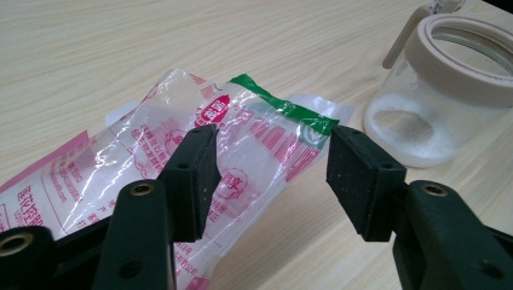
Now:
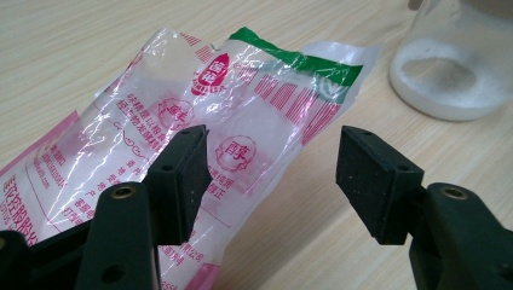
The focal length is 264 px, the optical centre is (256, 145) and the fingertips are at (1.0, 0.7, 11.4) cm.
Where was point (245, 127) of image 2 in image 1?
[239, 161]
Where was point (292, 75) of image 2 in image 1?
[281, 120]
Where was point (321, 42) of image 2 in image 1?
[307, 95]
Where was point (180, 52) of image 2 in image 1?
[188, 90]
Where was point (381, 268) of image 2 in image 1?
out of view
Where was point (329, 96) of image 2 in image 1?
[311, 141]
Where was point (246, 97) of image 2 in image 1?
[241, 135]
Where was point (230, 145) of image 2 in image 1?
[225, 176]
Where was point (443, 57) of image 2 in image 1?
[408, 110]
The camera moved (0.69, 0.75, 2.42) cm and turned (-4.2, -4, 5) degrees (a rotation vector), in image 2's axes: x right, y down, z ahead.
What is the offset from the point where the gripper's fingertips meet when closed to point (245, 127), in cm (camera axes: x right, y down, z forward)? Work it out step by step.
Match in image 1: (239, 161)
Lens distortion: small
Corrected for the turn = (239, 161) rotated by (4.2, 4, -5) degrees = (258, 142)
Disparity in y = 142 − 127 = 15 px
Pixels from centre = 142 − 145 = -3 px
Depth = (focal length × move down − pixels from centre × move ahead) ÷ disparity = (264 × 0.75 − (-3) × 2.42) ÷ 15 = (198 − (-7.26)) ÷ 15 = 205.26 ÷ 15 = 13.7 cm
Right of the camera = (x − centre x) × depth ÷ focal length = (245 − 256) × 13.7 ÷ 264 = -0.6 cm
Down from the camera = (y − centre y) × depth ÷ focal length = (127 − 145) × 13.7 ÷ 264 = -0.9 cm
Offset = (right, down, depth) − fingertips = (-0.6, -0.9, 13.7) − (1.0, 0.7, 11.4) = (-1.6, -1.6, 2.3) cm
Is that point where the fingertips would close? no
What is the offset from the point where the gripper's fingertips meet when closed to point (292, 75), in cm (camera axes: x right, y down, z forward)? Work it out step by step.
Match in image 1: (281, 120)
Lens distortion: small
Corrected for the turn = (281, 120) rotated by (4.2, 4, -5) degrees = (297, 97)
Disparity in y = 97 − 75 = 22 px
Pixels from centre = 97 − 145 = -48 px
Depth = (focal length × move down − pixels from centre × move ahead) ÷ disparity = (264 × 0.75 − (-48) × 2.42) ÷ 22 = (198 − (-116.16)) ÷ 22 = 314.16 ÷ 22 = 14.3 cm
Right of the camera = (x − centre x) × depth ÷ focal length = (292 − 256) × 14.3 ÷ 264 = 2.0 cm
Down from the camera = (y − centre y) × depth ÷ focal length = (75 − 145) × 14.3 ÷ 264 = -3.8 cm
Offset = (right, down, depth) − fingertips = (2.0, -3.8, 14.3) − (1.0, 0.7, 11.4) = (1.0, -4.5, 2.9) cm
Is that point where the fingertips would close? no
